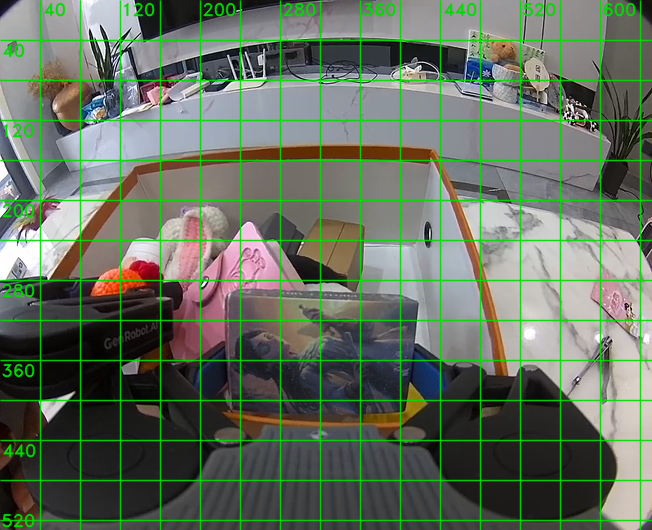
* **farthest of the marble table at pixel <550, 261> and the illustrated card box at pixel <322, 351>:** the marble table
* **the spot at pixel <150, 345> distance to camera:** 10.4cm
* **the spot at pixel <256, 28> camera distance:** 106.8cm
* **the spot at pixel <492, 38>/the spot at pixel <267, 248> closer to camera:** the spot at pixel <267, 248>
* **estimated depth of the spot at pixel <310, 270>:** 19.2cm
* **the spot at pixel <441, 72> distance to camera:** 112.2cm
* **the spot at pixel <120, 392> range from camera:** 6.7cm
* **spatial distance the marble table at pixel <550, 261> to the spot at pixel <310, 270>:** 29.1cm
